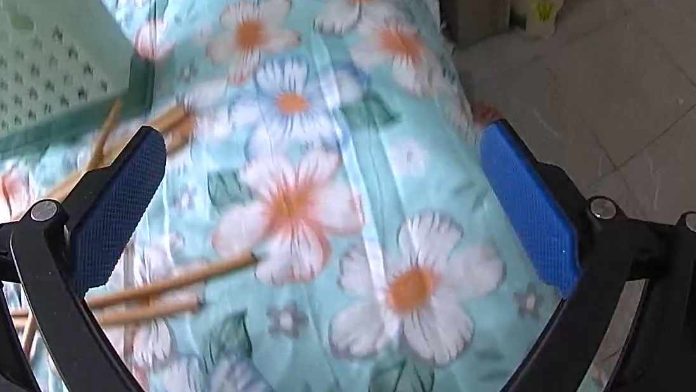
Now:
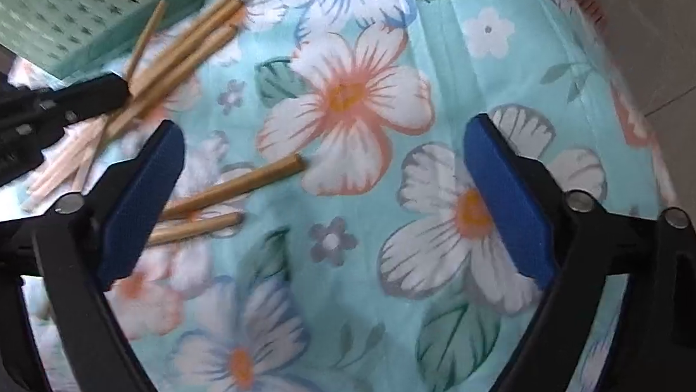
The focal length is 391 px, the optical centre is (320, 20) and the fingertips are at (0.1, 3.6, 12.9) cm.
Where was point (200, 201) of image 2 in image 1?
[159, 288]
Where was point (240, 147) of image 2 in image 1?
[195, 244]
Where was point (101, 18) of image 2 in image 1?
[49, 106]
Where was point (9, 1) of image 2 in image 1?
out of view
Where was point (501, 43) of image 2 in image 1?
[419, 165]
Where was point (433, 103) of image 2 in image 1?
[363, 211]
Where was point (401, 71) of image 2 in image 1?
[337, 186]
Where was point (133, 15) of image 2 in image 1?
[78, 109]
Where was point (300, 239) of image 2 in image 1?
[257, 319]
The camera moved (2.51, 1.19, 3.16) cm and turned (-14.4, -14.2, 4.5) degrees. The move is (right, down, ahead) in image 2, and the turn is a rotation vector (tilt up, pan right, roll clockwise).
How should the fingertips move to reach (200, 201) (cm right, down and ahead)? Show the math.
Match in image 1: (159, 288)
Lens distortion: too large to triangulate
Estimated depth ≈ 15.4 cm
Right of the camera ≈ -5.3 cm
Down from the camera ≈ 8.0 cm
Offset = (right, down, depth) − fingertips = (-5.3, 8.0, 15.4) − (0.1, 3.6, 12.9) = (-5.4, 4.4, 2.5) cm
If I closed now, would that point be between the fingertips? no
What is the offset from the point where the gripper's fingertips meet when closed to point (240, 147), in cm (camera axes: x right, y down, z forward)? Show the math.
Match in image 1: (195, 244)
Lens distortion: too large to triangulate
Estimated depth ≈ 16.1 cm
Right of the camera ≈ -3.5 cm
Down from the camera ≈ 5.5 cm
Offset = (right, down, depth) − fingertips = (-3.5, 5.5, 16.1) − (0.1, 3.6, 12.9) = (-3.6, 1.9, 3.2) cm
If I closed now, would that point be between the fingertips? no
